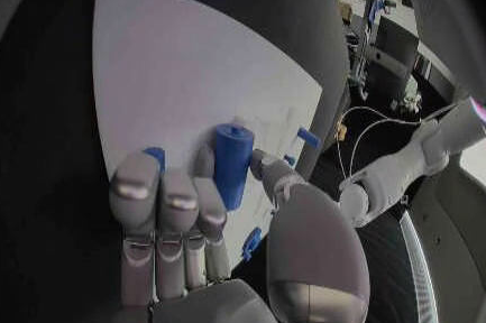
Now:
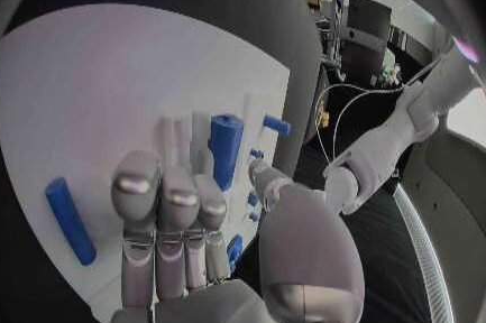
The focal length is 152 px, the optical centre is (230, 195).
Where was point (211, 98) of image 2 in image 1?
[266, 107]
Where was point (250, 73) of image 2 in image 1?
[295, 89]
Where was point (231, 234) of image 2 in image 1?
[253, 227]
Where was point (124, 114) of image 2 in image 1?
[207, 107]
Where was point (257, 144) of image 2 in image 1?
[289, 151]
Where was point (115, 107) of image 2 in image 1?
[202, 98]
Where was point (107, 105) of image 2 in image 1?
[196, 96]
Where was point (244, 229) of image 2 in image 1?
[263, 224]
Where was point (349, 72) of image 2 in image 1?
[371, 91]
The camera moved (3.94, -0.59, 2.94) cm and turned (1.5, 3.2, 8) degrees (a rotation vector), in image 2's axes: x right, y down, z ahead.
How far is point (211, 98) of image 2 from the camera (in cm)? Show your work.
Same point in image 1: (266, 107)
Lens distortion: too large to triangulate
Depth ≈ 13.6 cm
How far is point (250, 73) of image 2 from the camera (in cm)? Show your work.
Same point in image 1: (295, 89)
Lens distortion: too large to triangulate
Depth ≈ 16.6 cm
